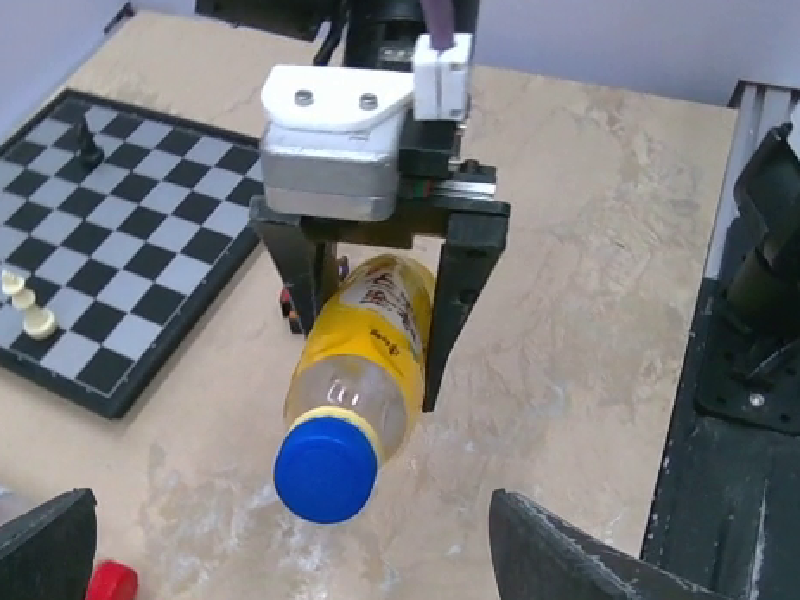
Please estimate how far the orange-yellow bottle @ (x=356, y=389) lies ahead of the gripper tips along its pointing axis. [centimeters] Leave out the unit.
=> 7.1
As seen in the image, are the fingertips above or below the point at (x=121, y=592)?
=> Above.
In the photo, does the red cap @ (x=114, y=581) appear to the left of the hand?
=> Yes.
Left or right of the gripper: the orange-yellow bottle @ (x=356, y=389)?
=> right
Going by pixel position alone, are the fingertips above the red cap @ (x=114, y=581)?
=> Yes.
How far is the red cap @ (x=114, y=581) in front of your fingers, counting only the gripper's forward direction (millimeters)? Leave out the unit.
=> 105
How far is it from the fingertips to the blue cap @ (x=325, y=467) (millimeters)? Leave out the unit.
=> 51
